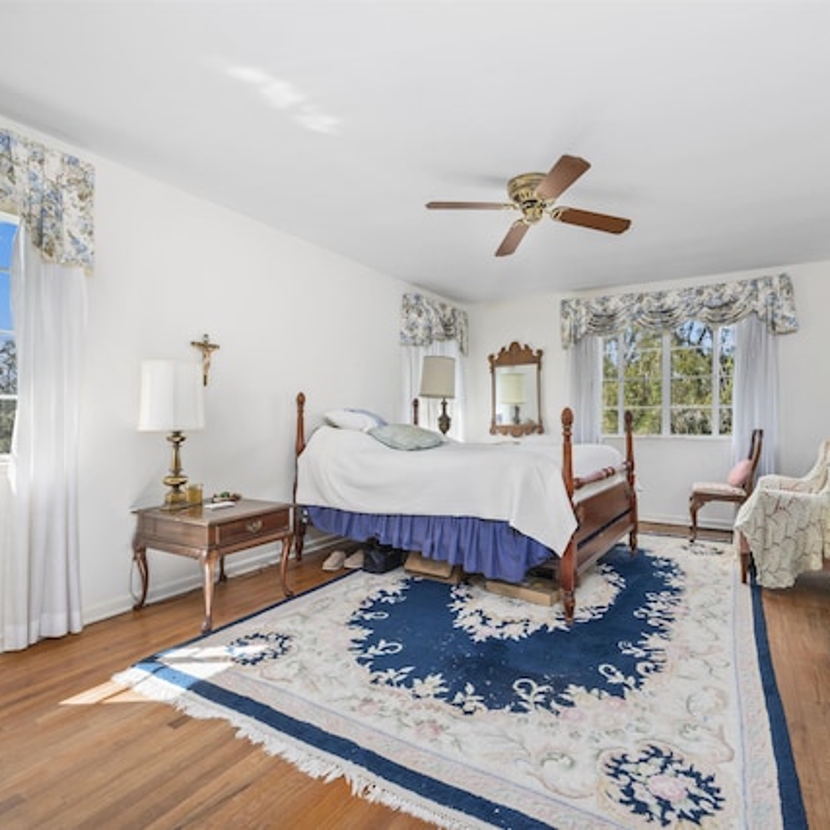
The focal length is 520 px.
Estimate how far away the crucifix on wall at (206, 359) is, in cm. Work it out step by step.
Endpoints: (193, 340), (207, 385)
Actual size ≈ 30.5 cm
Apparent size = √((207 − 193)² + (385 − 340)²) = 47 px
Depth = focal length × actual size ÷ apparent size = 520 × 30.5 ÷ 47 = 337.4 cm
